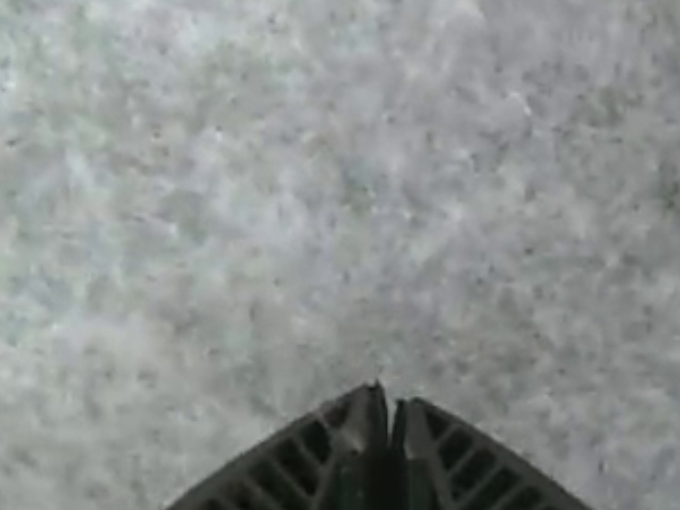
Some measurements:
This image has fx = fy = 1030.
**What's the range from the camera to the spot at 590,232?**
14.1 centimetres

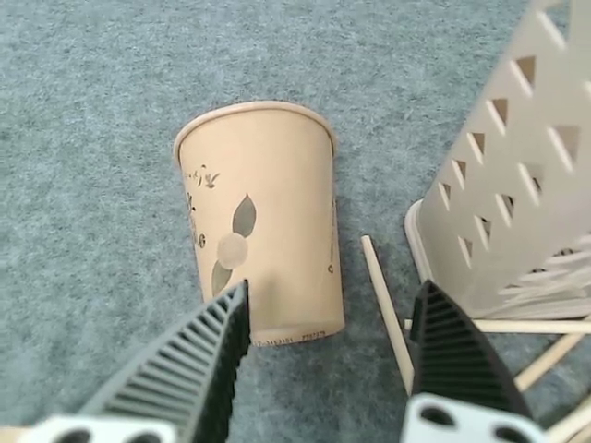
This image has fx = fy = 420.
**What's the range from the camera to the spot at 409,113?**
24.8 centimetres

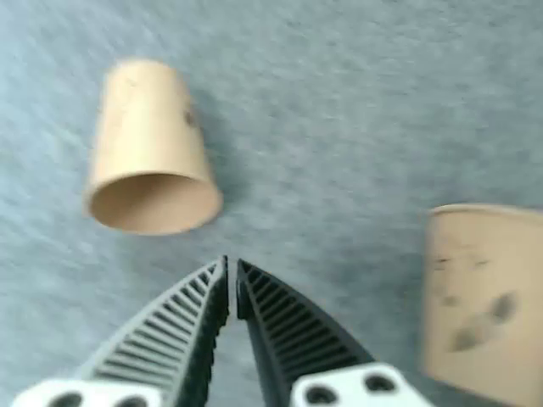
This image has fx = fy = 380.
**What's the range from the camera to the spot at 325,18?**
22.7 centimetres

